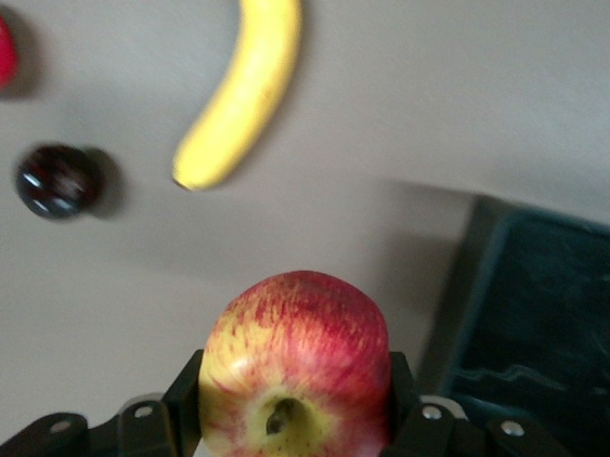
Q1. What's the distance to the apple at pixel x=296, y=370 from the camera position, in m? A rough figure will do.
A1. Approximately 0.12 meters.

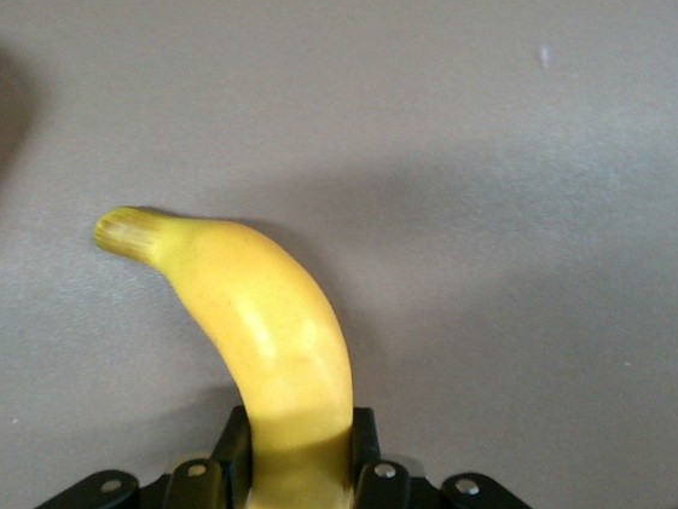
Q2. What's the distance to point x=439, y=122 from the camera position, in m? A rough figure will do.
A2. Approximately 0.18 meters.

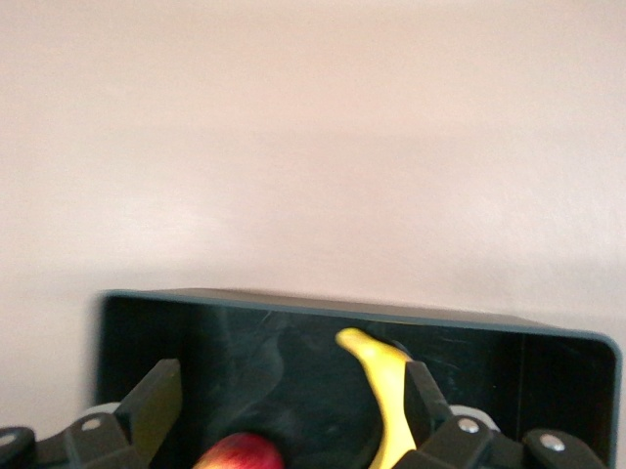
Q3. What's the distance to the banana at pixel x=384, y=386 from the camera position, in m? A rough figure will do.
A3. Approximately 0.29 meters.

